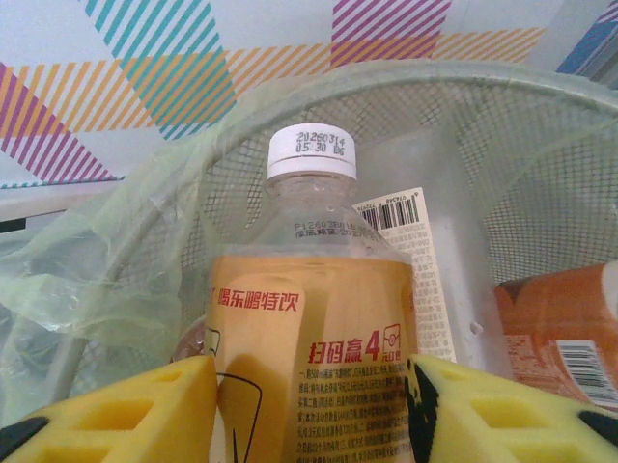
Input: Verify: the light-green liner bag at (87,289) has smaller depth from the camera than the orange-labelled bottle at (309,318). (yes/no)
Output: No
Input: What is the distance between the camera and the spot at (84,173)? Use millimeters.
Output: 454 mm
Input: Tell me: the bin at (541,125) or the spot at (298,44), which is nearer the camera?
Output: The bin at (541,125)
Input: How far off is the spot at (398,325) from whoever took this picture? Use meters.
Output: 0.097 m
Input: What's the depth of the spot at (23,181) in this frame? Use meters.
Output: 0.464 m
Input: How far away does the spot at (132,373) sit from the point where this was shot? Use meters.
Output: 0.124 m
